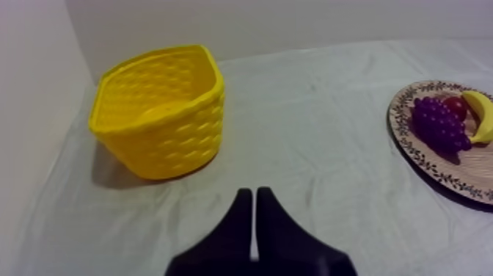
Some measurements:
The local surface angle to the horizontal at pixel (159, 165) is 80 deg.
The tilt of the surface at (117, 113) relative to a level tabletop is 81 deg.
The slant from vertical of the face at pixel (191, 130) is 8 deg.
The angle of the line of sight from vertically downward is 51 deg.
